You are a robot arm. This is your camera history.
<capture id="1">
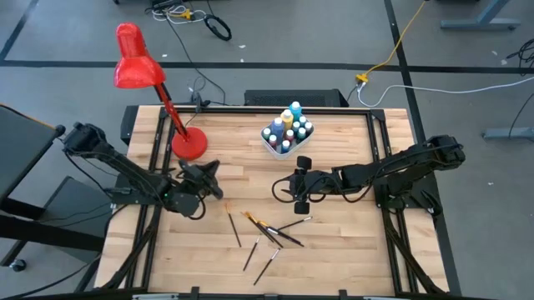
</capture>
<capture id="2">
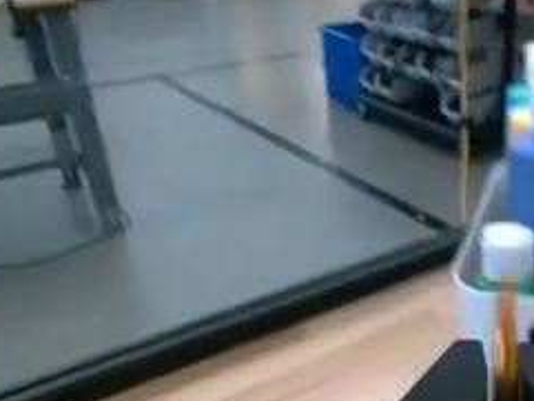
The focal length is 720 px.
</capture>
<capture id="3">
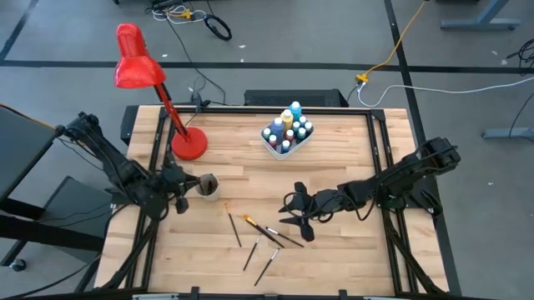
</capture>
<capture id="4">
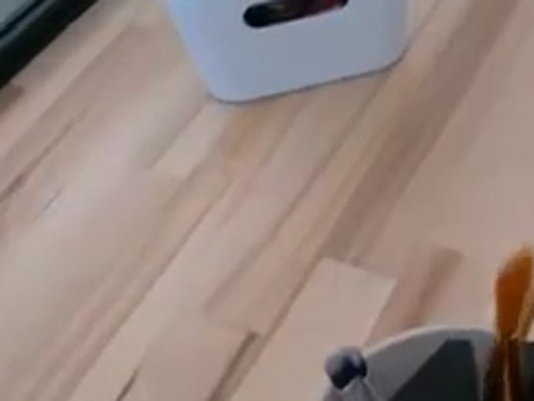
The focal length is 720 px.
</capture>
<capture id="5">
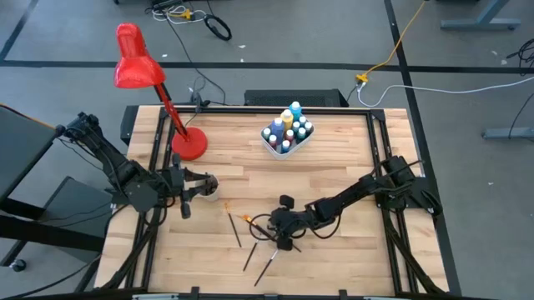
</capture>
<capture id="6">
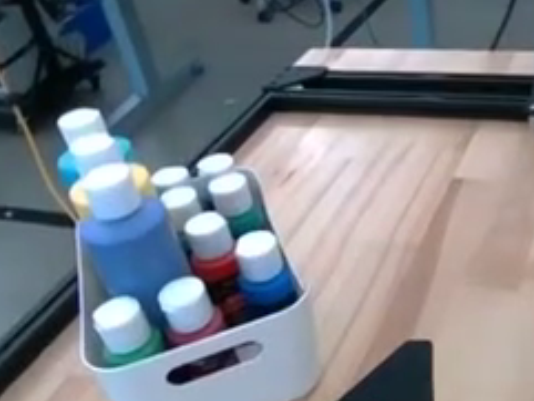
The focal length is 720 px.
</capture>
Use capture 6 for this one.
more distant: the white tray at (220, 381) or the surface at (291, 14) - The surface at (291, 14)
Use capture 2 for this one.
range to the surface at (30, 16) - 8 feet
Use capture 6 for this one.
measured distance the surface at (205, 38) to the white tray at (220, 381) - 11 feet
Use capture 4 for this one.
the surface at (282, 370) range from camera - 1 foot
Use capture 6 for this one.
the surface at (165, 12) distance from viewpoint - 14 feet
